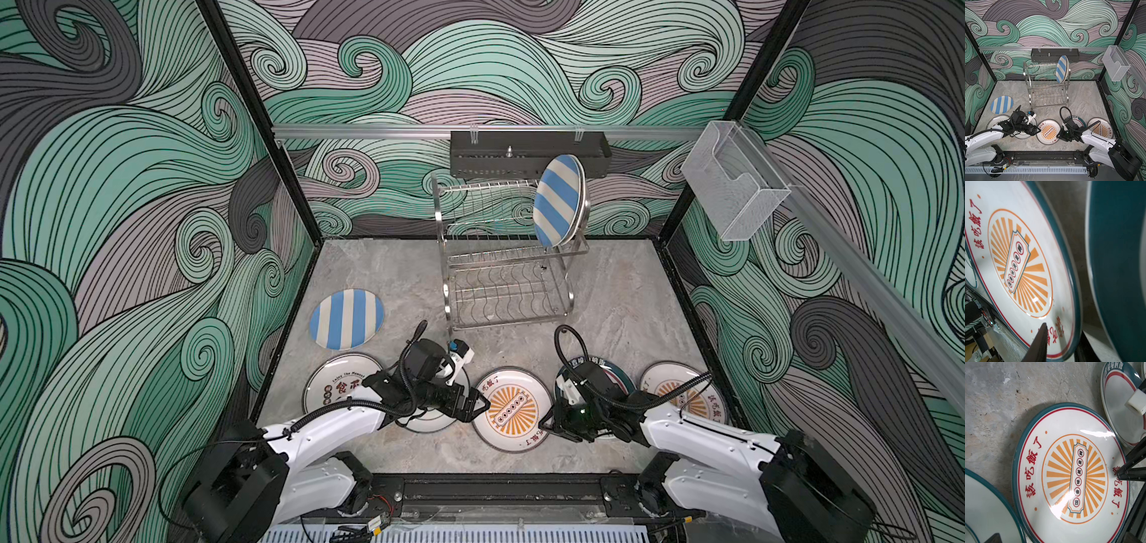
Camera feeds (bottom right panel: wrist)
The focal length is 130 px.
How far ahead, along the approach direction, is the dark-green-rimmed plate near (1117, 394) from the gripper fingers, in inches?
around 10.4 inches
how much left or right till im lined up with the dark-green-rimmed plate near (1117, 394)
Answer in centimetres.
right 12.9 centimetres
